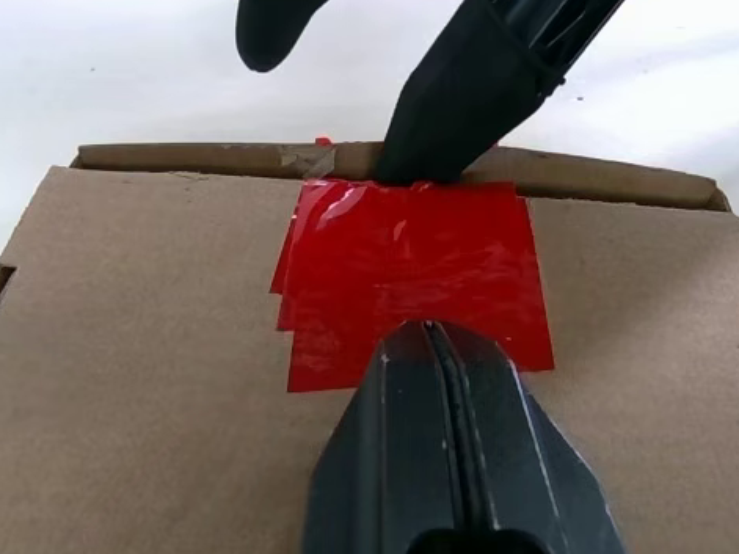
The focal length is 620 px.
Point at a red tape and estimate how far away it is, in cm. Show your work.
Location: (410, 272)
Endpoints: (272, 290), (537, 265)
Size in the image = sqrt((537 - 272)**2 + (290 - 265)**2) = 266 px
True size ~ 4.9 cm
Distance = focal length * true size / size in the image = 620 * 4.9 / 266 = 11.4 cm
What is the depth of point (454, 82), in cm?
11.9
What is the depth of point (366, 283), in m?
0.110
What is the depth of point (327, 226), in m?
0.117
